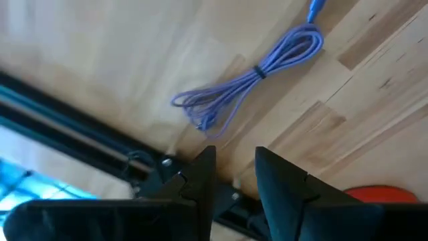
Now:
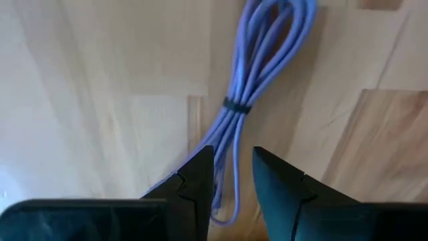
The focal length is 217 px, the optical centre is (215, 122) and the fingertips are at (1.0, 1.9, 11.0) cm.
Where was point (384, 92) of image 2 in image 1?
[326, 107]
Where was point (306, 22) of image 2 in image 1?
[314, 51]
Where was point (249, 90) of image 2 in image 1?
[271, 68]
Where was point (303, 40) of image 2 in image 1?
[308, 58]
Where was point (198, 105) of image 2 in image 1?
[240, 61]
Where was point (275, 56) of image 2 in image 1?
[292, 59]
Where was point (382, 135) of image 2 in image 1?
[314, 131]
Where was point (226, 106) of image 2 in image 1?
[255, 69]
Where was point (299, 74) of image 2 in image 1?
[296, 75]
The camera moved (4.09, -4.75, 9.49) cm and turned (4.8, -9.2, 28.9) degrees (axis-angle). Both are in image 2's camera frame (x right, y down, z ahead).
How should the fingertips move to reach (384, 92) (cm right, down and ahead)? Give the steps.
In image 1: (326, 107)
Lens distortion: small
With the camera's turn undone = (326, 107) rotated by (-4.8, 9.2, -28.9) degrees = (352, 59)
Shift in y = 59 − 92 = -33 px
Pixels from centre = 59 − 122 = -63 px
Depth = (focal length × move down − pixels from centre × move ahead) ÷ shift = (217 × (-4.75) − (-63) × 9.49) ÷ (-33) = (-1030.75 − (-597.87)) ÷ (-33) = -432.88 ÷ (-33) = 13.1 cm
Right of the camera = (x − centre x) × depth ÷ focal length = (384 − 215) × 13.1 ÷ 217 = 10.2 cm
Down from the camera = (y − centre y) × depth ÷ focal length = (92 − 122) × 13.1 ÷ 217 = -1.8 cm
Offset = (right, down, depth) − fingertips = (10.2, -1.8, 13.1) − (1.0, 1.9, 11.0) = (9.2, -3.7, 2.1) cm
Would closing now pinch that exact spot? no
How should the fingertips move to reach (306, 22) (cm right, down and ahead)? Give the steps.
In image 1: (314, 51)
Lens distortion: small
With the camera's turn undone = (314, 51) rotated by (-4.8, 9.2, -28.9) degrees = (308, 17)
Shift in y = 17 − 22 = -5 px, too small to triangulate
Estimated depth ≈ 10.1 cm
Right of the camera = (x − centre x) × depth ÷ focal length = (306 − 215) × 10.1 ÷ 217 = 4.2 cm
Down from the camera = (y − centre y) × depth ÷ focal length = (22 − 122) × 10.1 ÷ 217 = -4.7 cm
Offset = (right, down, depth) − fingertips = (4.2, -4.7, 10.1) − (1.0, 1.9, 11.0) = (3.2, -6.6, -0.9) cm
Would closing now pinch that exact spot? no
